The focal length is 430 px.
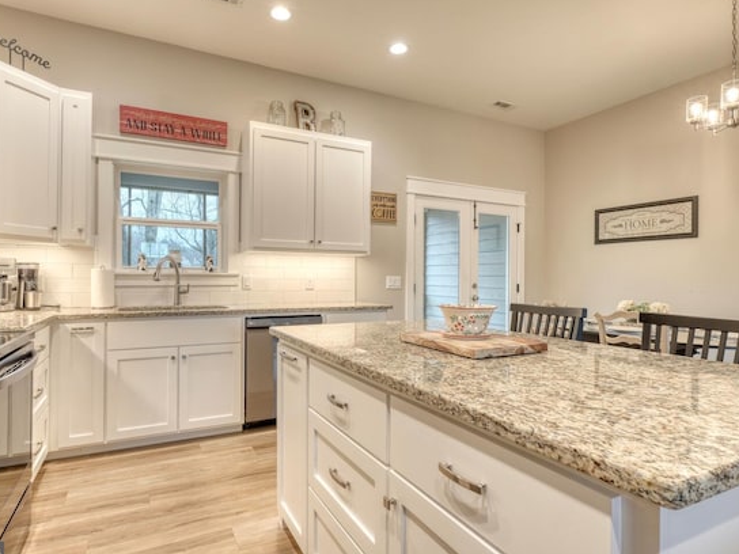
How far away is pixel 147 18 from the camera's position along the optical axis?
114 inches

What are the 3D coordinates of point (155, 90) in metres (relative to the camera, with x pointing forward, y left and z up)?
(3.19, 1.62, 1.41)

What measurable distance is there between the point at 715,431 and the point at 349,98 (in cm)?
385

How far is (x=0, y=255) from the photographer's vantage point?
2.69 metres

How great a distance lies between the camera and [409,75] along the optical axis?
375cm

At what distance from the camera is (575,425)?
689 mm

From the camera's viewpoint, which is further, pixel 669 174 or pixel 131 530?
pixel 669 174

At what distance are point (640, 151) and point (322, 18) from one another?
3183 millimetres

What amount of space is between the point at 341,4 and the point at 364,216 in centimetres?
156

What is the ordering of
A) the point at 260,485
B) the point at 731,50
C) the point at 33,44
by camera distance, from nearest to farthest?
the point at 260,485 < the point at 33,44 < the point at 731,50

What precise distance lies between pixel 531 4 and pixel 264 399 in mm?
3188

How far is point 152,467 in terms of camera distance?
8.12ft

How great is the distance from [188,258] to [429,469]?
117 inches

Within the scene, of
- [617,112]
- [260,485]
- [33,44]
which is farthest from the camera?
[617,112]

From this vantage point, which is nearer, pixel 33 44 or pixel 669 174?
pixel 33 44

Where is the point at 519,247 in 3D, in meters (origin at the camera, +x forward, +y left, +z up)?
(4.99, -1.70, 0.33)

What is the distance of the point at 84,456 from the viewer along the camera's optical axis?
2.59m

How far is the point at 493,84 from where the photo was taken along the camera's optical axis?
3954mm

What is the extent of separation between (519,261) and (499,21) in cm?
267

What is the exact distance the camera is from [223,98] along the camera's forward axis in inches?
135

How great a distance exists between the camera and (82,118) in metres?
2.74

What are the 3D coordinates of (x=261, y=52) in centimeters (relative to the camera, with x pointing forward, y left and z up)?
(334, 85, 175)

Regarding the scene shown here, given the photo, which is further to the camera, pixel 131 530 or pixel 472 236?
pixel 472 236
